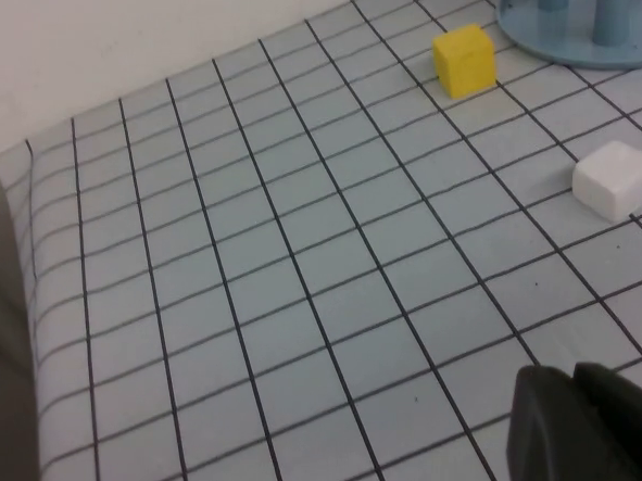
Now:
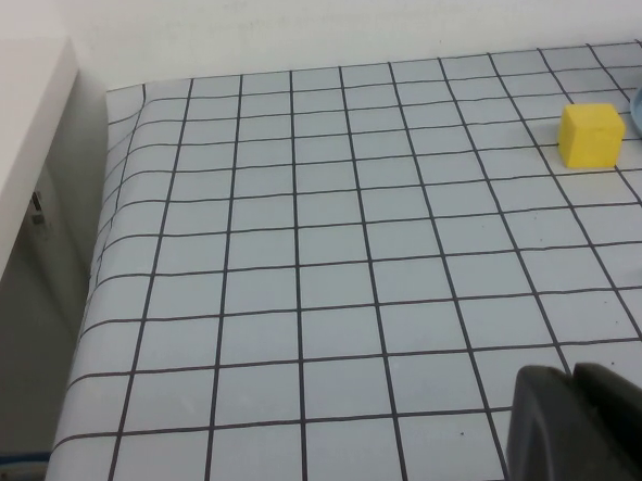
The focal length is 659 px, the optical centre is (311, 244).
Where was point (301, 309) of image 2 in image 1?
[239, 326]
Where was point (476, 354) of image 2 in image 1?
[411, 316]
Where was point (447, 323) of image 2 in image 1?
[377, 293]
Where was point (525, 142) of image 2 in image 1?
[407, 84]
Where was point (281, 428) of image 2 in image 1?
[250, 451]
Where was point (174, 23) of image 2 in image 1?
[33, 70]
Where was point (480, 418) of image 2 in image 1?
[429, 378]
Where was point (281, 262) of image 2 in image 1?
[209, 283]
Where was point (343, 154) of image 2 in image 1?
[240, 152]
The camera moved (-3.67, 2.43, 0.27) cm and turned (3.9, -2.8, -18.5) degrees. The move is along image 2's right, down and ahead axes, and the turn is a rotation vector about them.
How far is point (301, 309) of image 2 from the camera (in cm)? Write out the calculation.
Match in image 1: (239, 326)
Lens distortion: small
Corrected for the turn = (239, 326) rotated by (-3.9, 2.8, 18.5) degrees = (241, 349)
Parallax in x = 241 − 301 = -60 px
Pixels from centre = 241 − 311 = -70 px
Depth = (focal length × move right − pixels from centre × move ahead) / parallax = (659 × (-3.67) − (-70) × 0.27) / (-60) = (-2418.53 − (-18.9)) / (-60) = -2399.63 / (-60) = 40.0 cm
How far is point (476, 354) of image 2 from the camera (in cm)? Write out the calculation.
Match in image 1: (411, 316)
Lens distortion: small
Corrected for the turn = (411, 316) rotated by (-3.9, 2.8, 18.5) degrees = (409, 396)
Parallax in x = 409 − 476 = -67 px
Pixels from centre = 409 − 311 = 98 px
Depth = (focal length × move right − pixels from centre × move ahead) / parallax = (659 × (-3.67) − 98 × 0.27) / (-67) = (-2418.53 − 26.46) / (-67) = -2444.99 / (-67) = 36.5 cm
